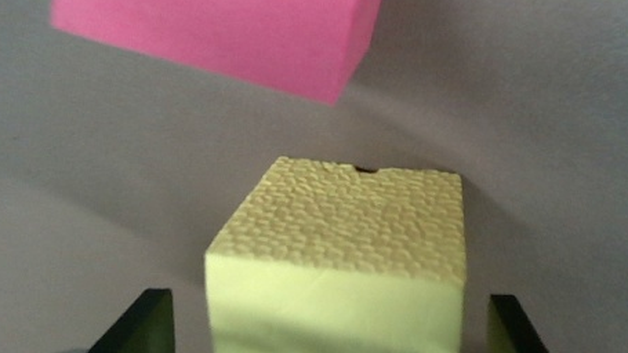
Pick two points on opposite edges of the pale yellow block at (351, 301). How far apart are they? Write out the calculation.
Actual size ≈ 5.7 cm
Edges: (209, 301), (461, 301)
Size in pixels = 461 − 209 = 252 px
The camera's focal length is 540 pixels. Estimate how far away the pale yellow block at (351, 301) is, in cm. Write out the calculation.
Depth = focal length × actual size ÷ size in pixels = 540 × 5.7 ÷ 252 = 12.2 cm
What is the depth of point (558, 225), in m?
0.170
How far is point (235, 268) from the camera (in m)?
0.119
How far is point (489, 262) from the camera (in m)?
0.178
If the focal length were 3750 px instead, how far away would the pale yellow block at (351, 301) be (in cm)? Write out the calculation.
Depth = focal length × actual size ÷ size in pixels = 3750 × 5.7 ÷ 252 = 84.8 cm
